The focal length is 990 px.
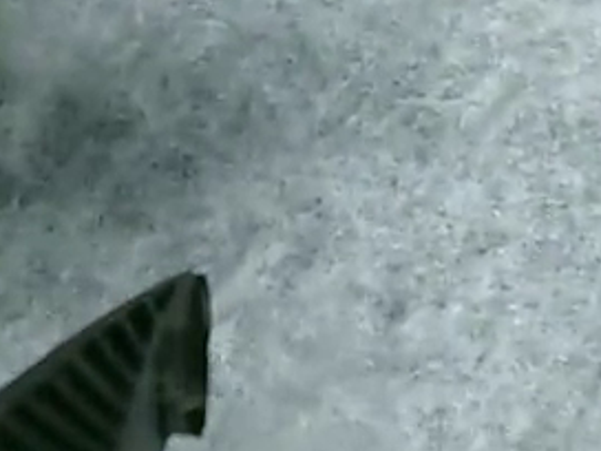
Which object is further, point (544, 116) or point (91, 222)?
point (544, 116)

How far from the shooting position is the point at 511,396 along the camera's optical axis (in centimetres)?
21.6

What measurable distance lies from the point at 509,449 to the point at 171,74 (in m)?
0.11

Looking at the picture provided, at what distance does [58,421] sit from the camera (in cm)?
9.9

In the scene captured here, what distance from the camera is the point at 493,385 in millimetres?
216

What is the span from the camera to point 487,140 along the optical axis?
0.740 ft

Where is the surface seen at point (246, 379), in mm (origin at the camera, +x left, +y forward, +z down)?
(11, 207, 31)

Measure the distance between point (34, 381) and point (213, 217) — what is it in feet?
0.36

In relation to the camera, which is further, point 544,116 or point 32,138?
point 544,116

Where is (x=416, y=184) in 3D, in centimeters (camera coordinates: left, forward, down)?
(-2.6, 22.1, -0.9)

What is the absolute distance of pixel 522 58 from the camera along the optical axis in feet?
0.76

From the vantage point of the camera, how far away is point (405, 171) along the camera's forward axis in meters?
0.22

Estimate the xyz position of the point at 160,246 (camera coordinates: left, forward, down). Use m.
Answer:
(0.029, 0.208, 0.004)

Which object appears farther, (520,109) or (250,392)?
(520,109)

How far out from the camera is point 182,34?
0.712ft

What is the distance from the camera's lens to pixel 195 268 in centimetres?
20.9

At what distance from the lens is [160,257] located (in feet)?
0.68

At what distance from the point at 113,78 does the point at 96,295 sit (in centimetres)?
4.6

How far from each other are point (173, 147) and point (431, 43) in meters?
0.07

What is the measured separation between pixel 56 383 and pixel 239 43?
0.422 ft

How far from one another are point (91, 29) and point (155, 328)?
11.5 cm
